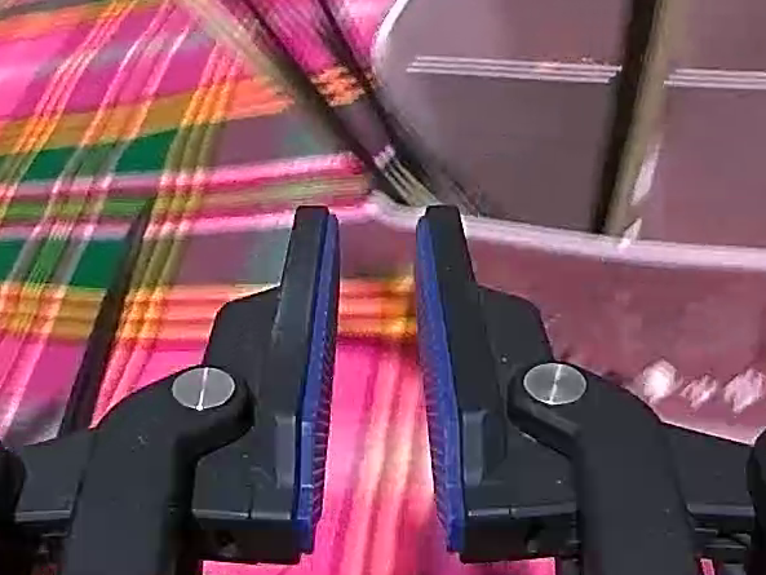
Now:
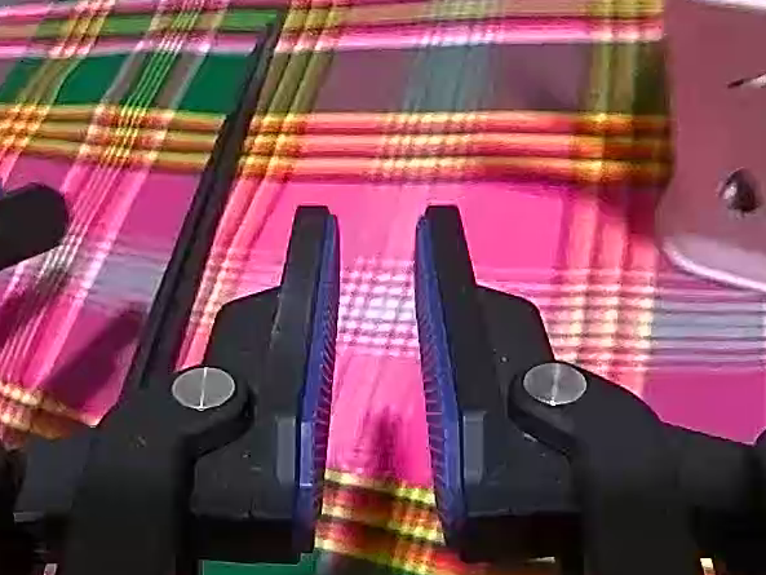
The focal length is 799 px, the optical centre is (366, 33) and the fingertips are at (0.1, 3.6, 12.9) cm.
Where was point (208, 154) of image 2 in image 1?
[92, 325]
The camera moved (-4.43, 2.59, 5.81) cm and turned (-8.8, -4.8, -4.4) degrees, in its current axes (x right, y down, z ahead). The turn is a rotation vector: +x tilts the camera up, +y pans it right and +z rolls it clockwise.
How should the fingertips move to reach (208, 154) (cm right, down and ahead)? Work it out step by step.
Same point in image 1: (92, 325)
Lens distortion: too large to triangulate
Estimated depth ≈ 31.1 cm
Right of the camera ≈ -6.3 cm
Down from the camera ≈ 4.8 cm
Offset = (right, down, depth) − fingertips = (-6.3, 4.8, 31.1) − (0.1, 3.6, 12.9) = (-6.4, 1.2, 18.2) cm
Between the fingers? no
